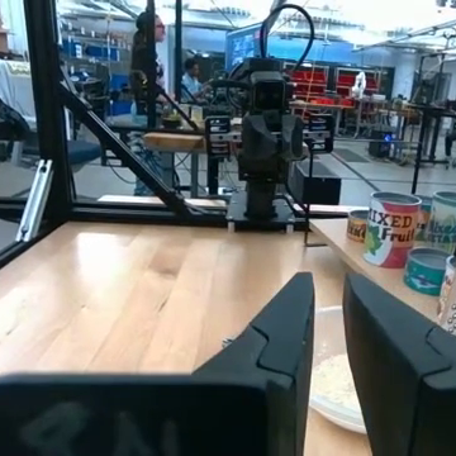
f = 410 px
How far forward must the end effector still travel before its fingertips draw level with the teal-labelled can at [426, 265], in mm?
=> 318 millimeters
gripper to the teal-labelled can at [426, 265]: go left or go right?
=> right
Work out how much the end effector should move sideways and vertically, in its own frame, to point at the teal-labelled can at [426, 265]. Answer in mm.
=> 140 millimeters right, 145 millimeters down
